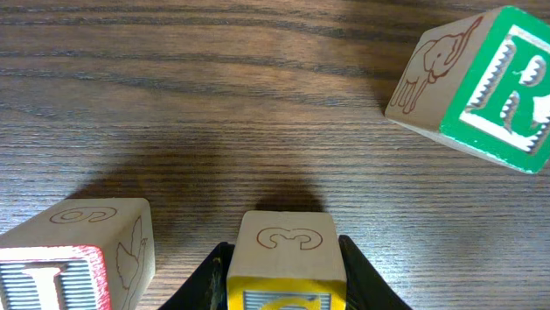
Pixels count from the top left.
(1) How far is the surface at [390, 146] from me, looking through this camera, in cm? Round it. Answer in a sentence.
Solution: That's 10 centimeters.
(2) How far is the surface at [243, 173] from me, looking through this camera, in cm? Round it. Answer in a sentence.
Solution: That's 10 centimeters.
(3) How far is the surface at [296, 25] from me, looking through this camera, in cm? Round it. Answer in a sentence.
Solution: That's 9 centimeters.
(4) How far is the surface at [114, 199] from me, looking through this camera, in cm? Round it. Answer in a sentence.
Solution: That's 10 centimeters.
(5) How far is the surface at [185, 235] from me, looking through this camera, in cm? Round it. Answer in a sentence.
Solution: That's 10 centimeters.
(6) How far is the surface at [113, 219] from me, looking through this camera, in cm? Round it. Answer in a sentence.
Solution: That's 8 centimeters.
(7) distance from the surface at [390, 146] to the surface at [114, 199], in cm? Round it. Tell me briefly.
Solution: 10 centimeters or so.
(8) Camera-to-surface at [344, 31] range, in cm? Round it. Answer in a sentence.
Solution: I'd estimate 9 centimeters.
